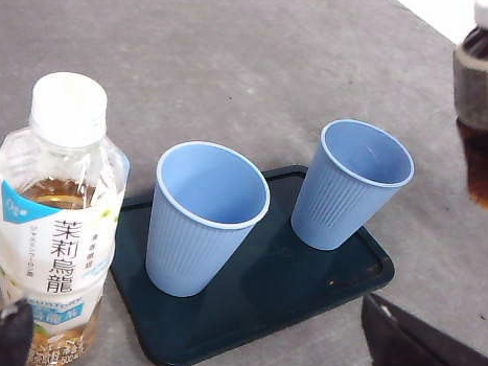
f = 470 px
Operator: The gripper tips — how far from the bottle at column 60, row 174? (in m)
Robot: 0.114
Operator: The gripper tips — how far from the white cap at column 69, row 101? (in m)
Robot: 0.115
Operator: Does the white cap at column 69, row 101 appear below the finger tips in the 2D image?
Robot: no
